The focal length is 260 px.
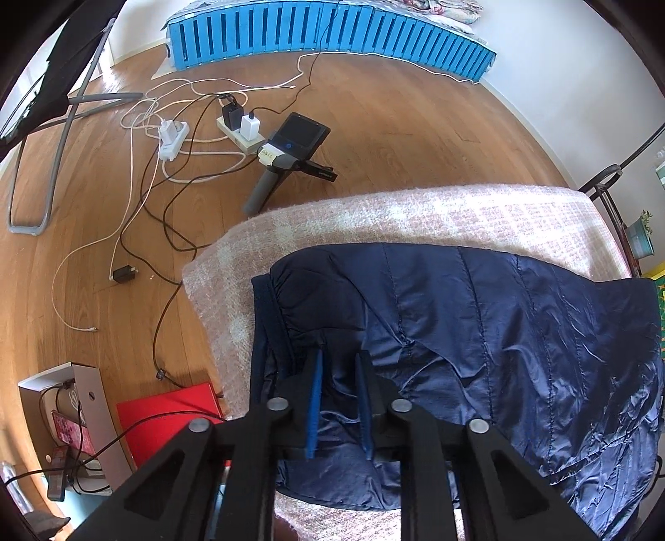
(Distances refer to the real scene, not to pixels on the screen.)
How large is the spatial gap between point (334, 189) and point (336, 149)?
0.131m

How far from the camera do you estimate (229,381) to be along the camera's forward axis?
0.127m

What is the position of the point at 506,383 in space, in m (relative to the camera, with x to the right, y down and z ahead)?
(0.104, 0.057, 0.122)

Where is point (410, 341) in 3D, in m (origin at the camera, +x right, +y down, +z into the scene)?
(0.040, 0.028, 0.129)

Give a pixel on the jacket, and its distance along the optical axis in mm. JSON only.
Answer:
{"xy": [478, 333], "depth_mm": 135}

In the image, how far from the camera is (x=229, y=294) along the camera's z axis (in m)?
0.140

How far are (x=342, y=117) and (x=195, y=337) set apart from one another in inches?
25.21

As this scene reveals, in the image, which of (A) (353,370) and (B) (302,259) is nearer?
(A) (353,370)

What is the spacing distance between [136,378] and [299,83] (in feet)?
2.989

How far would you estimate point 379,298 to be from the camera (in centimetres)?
13.6

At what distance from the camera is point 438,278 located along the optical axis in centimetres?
14.8

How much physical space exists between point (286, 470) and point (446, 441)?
7.6 centimetres

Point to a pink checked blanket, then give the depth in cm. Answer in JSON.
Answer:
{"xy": [374, 212], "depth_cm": 17.2}

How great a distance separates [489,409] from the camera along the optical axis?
0.116 m

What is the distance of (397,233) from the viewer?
0.168m

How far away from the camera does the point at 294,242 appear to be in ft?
0.504

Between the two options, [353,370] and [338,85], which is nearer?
[353,370]

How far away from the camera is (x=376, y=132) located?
1.895 feet

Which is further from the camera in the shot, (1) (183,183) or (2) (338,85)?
(2) (338,85)
